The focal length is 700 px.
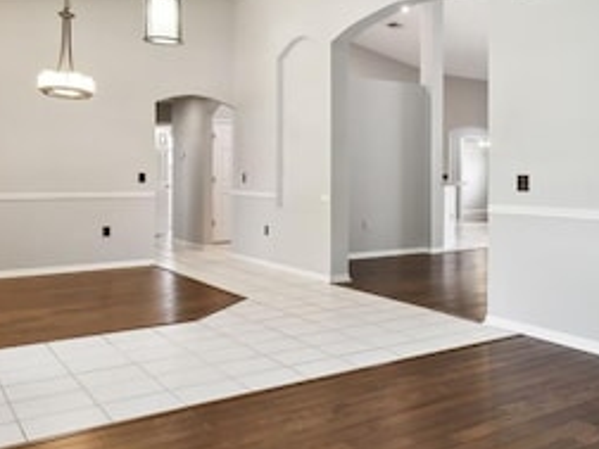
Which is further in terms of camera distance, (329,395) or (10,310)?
(10,310)

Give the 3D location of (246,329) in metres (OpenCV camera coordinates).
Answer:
(-0.34, 0.76, 5.38)

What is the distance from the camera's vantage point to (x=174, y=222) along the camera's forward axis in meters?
12.7

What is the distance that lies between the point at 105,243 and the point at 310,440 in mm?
6431

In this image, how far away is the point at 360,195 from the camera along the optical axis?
9.25 meters

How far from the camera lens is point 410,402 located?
3499mm

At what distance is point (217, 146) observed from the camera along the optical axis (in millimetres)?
11455

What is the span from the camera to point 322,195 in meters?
7.38

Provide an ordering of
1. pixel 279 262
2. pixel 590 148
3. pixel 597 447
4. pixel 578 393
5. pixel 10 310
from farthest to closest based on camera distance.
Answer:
pixel 279 262 → pixel 10 310 → pixel 590 148 → pixel 578 393 → pixel 597 447

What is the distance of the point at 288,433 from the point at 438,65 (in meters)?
6.89

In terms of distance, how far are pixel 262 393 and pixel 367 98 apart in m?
5.97

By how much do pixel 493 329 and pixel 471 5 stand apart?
648 centimetres

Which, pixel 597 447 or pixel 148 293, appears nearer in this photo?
pixel 597 447

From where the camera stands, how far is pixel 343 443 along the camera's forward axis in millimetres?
3072

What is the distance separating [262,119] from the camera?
858cm

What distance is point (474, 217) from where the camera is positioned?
15.8 meters

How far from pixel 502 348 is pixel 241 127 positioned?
560 cm

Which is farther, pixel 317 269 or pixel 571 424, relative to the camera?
pixel 317 269

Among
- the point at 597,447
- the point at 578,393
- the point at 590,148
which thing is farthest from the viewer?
the point at 590,148

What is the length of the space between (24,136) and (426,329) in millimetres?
5596

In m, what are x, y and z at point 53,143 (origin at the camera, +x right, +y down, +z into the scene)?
(-2.64, -0.92, 8.83)

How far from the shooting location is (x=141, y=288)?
7.43 meters

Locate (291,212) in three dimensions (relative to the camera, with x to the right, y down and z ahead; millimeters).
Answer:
(-36, -136, 8069)
